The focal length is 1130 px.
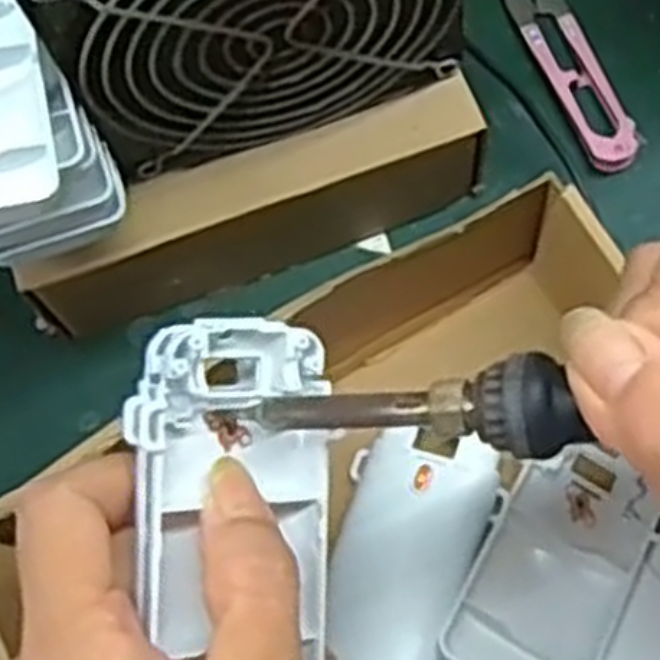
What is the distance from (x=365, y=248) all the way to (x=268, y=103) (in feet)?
0.271

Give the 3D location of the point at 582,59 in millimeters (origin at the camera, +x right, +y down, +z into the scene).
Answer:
(100, -107, 433)

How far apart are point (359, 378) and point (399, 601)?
0.262 ft

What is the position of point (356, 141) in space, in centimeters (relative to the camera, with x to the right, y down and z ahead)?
(0.9, -6.5, 38.1)

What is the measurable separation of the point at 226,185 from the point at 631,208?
0.495ft

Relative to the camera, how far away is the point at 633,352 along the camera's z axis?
22.8 centimetres

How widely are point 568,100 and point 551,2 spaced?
0.048 m

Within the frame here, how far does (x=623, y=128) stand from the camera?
1.368ft

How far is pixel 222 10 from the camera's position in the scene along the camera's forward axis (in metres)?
0.304

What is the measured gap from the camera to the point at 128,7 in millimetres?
288

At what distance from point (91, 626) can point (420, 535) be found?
132mm

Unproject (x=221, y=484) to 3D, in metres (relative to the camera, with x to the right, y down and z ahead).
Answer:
(-0.026, 0.037, 0.278)

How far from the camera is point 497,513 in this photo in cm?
36.8

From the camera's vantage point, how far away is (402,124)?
14.96 inches

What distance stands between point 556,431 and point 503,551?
0.131 meters

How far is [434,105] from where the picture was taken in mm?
379

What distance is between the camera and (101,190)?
33.6 centimetres

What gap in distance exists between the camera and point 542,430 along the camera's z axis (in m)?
0.243
